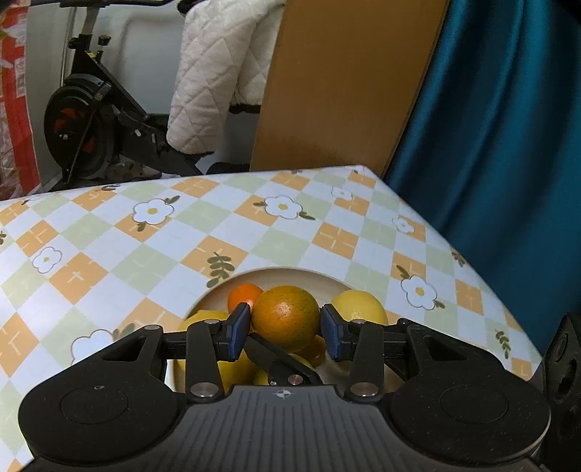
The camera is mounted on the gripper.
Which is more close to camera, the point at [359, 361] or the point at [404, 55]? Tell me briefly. the point at [359, 361]
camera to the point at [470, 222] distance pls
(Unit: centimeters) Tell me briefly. Roughly 47.2 centimeters.
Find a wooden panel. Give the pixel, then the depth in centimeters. [345, 84], 47.9 centimeters
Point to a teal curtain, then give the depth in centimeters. [501, 145], 37.3 centimeters
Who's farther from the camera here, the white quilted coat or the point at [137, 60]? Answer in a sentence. It's the point at [137, 60].
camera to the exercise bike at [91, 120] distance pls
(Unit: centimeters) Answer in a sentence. It's roughly 79.5 centimeters from the lens.
